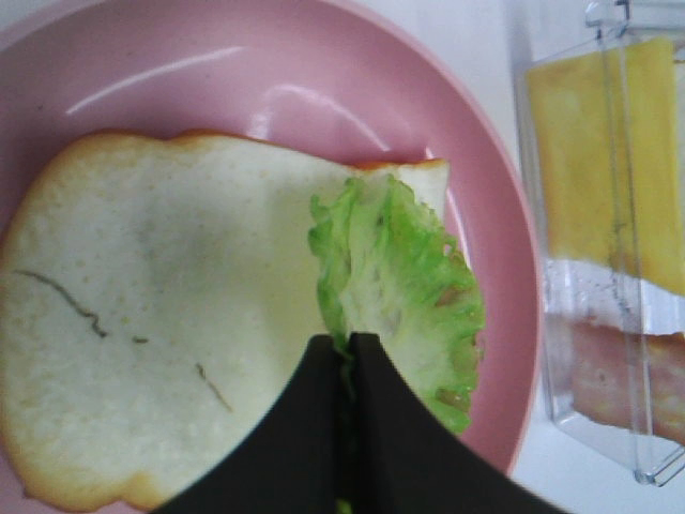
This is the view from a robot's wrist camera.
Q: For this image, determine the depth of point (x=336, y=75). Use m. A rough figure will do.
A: The depth is 0.17 meters.
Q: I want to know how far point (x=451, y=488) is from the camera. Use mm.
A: About 63 millimeters.
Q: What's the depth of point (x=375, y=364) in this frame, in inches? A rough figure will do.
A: Point (x=375, y=364) sits about 4 inches away.
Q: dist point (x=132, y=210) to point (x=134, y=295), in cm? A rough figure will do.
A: Looks like 2 centimeters.
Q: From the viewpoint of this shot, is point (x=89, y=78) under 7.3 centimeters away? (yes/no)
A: No.
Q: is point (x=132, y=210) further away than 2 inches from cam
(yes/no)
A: Yes.
